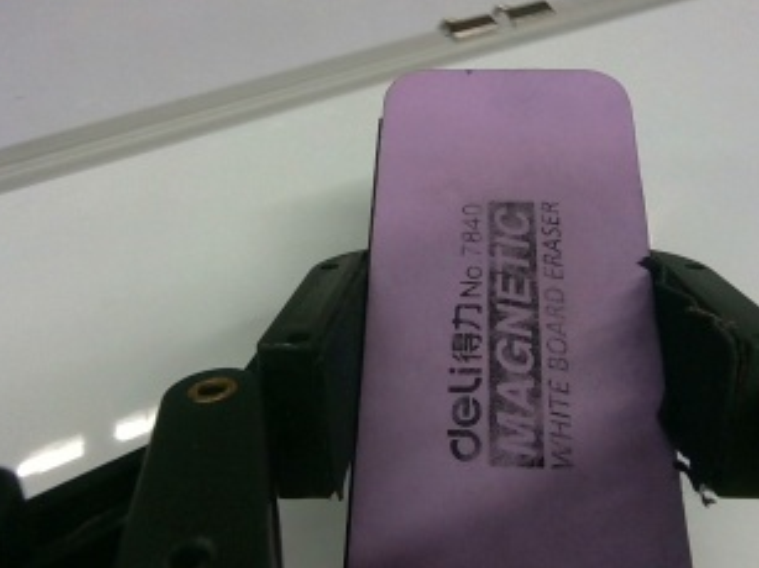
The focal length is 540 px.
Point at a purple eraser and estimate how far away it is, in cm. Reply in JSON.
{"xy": [515, 475], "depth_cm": 7.6}
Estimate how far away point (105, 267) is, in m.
0.157
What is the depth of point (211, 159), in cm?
17.6
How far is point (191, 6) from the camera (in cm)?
22.4
